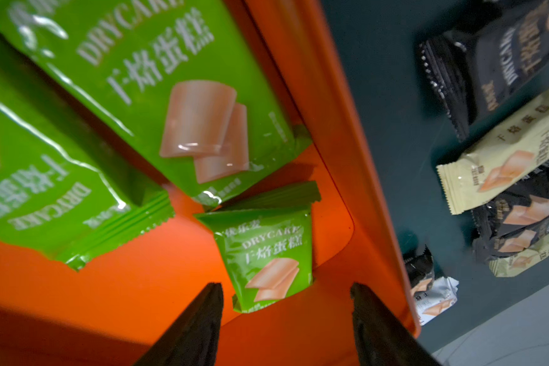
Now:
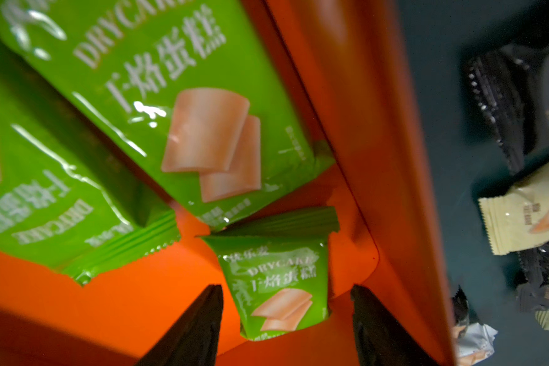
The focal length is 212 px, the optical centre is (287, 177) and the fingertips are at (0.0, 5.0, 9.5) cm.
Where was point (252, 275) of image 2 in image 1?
[245, 249]
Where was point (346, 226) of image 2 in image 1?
[326, 196]
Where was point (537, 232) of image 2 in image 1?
[484, 191]
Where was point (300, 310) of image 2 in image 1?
[288, 278]
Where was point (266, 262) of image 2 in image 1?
[258, 235]
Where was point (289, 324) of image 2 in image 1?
[279, 292]
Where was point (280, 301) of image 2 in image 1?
[271, 271]
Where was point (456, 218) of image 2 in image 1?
[420, 185]
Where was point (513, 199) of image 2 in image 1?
[463, 164]
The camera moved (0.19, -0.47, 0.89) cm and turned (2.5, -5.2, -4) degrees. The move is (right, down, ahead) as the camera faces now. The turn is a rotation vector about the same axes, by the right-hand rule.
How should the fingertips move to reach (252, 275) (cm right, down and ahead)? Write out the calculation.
In image 1: (245, 249)
Lens distortion: small
Without the rotation = (245, 249) rotated by (-2.5, 5.2, 4) degrees = (259, 256)
Shift in y = 256 − 275 = -19 px
Pixels from centre = 256 − 177 = 79 px
Depth = (focal length × move down − pixels from centre × move ahead) / shift = (212 × (-0.47) − 79 × 0.89) / (-19) = (-99.64 − 70.31) / (-19) = -169.95 / (-19) = 8.9 cm
Right of the camera ≈ -1.5 cm
Down from the camera ≈ 3.9 cm
Offset = (right, down, depth) − fingertips = (-1.5, 3.9, 8.9) − (0.0, 5.0, 9.5) = (-1.5, -1.1, -0.6) cm
Is that point where the fingertips would close? maybe
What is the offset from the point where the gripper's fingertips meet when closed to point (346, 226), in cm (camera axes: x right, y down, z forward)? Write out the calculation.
In image 1: (326, 196)
Lens distortion: small, but non-square pixels can throw off triangulation
Depth ≈ 10.2 cm
Right of the camera ≈ 2.8 cm
Down from the camera ≈ 2.2 cm
Offset = (right, down, depth) − fingertips = (2.8, 2.2, 10.2) − (0.0, 5.0, 9.5) = (2.8, -2.8, 0.7) cm
Is that point where the fingertips would close? no
